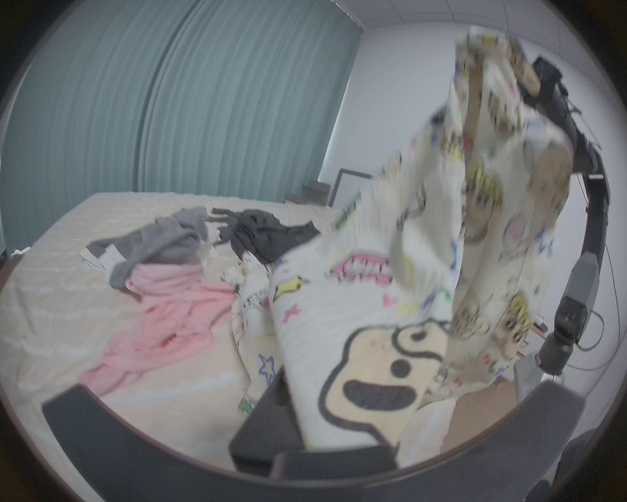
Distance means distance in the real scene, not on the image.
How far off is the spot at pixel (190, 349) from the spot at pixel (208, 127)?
1448 mm
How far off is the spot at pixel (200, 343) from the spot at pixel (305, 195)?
1916 mm
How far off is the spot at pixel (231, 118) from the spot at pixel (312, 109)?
850 mm
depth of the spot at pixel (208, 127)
958 mm
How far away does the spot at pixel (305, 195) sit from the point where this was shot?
1932 mm
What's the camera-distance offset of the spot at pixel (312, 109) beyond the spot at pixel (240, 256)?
990 mm
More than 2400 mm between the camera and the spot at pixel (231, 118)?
no
